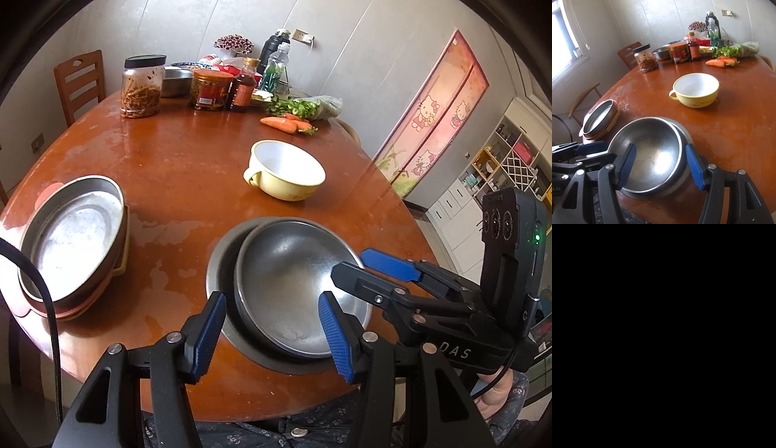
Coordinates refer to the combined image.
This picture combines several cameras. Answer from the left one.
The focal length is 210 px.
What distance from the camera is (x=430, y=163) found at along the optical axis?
171.9cm

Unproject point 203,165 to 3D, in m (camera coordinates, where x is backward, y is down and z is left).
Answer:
(-0.289, -0.111, 0.104)

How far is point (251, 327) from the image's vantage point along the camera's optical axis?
4.85 inches

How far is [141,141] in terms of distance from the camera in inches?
10.98

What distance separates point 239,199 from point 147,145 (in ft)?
0.635

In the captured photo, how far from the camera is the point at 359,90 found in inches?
42.70

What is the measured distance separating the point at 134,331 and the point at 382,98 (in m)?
1.752

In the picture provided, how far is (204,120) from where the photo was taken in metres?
0.387

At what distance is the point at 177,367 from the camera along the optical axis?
0.197 ft

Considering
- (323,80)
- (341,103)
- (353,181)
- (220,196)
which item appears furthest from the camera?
(323,80)

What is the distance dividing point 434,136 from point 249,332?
7.479 feet

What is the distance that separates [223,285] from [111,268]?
9.3 cm

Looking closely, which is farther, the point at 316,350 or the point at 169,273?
the point at 169,273

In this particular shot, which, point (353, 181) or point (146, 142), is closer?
point (146, 142)

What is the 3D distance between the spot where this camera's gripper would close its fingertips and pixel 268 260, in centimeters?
3.9

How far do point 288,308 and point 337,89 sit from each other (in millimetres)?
1444

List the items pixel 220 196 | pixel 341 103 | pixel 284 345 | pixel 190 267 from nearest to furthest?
pixel 284 345 < pixel 190 267 < pixel 220 196 < pixel 341 103

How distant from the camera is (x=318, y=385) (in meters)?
0.160

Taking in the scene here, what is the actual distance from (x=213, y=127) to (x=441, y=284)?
0.449 metres

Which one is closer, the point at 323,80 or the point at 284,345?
the point at 284,345

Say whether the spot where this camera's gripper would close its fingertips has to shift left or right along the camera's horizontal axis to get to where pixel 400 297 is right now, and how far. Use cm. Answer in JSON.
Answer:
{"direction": "right", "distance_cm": 7.0}

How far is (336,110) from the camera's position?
649mm

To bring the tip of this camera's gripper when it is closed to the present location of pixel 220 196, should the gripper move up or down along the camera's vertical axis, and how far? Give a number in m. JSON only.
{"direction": "up", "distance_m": 0.091}

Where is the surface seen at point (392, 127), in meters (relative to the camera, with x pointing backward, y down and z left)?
(-1.372, -0.930, -0.983)

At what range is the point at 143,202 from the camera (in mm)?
214

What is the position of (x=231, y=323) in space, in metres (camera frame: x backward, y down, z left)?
(-0.131, 0.055, 0.028)

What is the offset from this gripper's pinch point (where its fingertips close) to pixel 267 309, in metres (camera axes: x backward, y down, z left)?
(-0.010, 0.013, 0.004)
